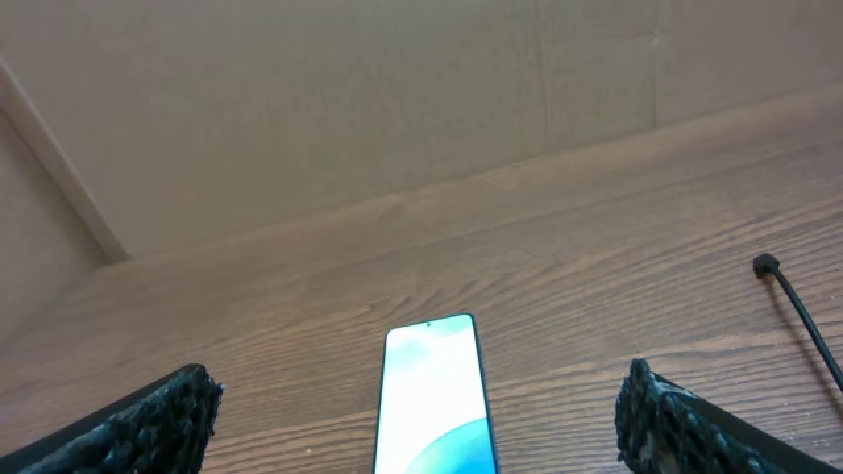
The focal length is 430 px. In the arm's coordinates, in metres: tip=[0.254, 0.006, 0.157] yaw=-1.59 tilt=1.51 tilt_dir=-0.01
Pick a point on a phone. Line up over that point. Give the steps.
Phone: at (435, 440)
Where the gripper would land: below the image
Offset right in the image ≈ -0.030 m
Offset up in the image ≈ 0.098 m
Image right, in the arm's axes = (cos(yaw), sin(yaw)) = (cos(-1.59), sin(-1.59)) = (-0.019, -1.000)
Image up, in the arm's axes = (-sin(yaw), cos(yaw)) = (1.000, -0.019)
Move = offset right × image right + offset up × image up = -0.030 × (-0.019, -1.000) + 0.098 × (1.000, -0.019) = (0.099, 0.028) m
Target = tip + move = (0.254, 0.006) + (0.099, 0.028) = (0.353, 0.034) m
Distance to move = √(0.099² + 0.028²) = 0.103 m
Lined up already (within 0.02 m)? 0.103 ≥ 0.02, so no
